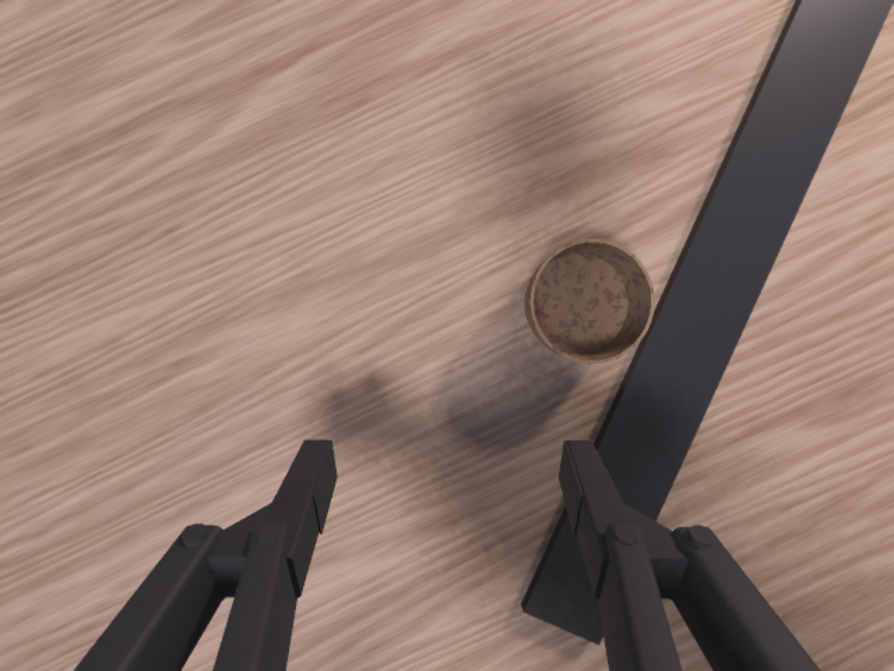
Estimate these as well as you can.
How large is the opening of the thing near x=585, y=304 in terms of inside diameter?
0.037 meters
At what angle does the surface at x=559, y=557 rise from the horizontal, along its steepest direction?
1 degree
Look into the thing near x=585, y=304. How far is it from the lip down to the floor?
0.016 meters
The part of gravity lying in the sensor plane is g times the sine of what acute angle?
2 degrees
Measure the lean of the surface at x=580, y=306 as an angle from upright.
90 degrees
